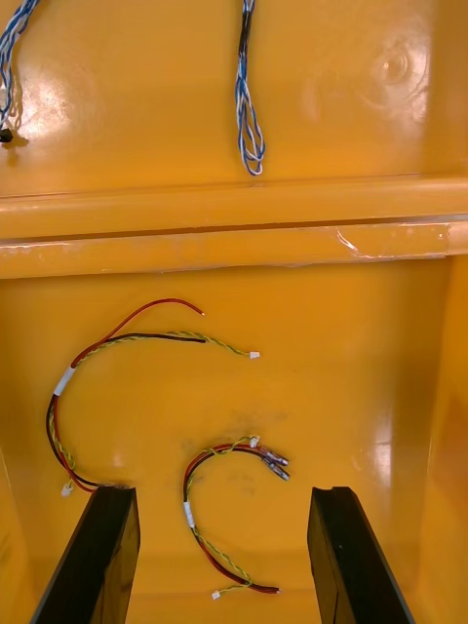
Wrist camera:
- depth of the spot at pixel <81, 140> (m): 0.211
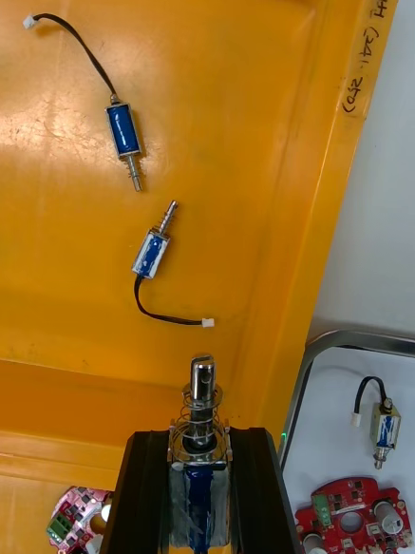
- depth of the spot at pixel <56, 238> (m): 0.248
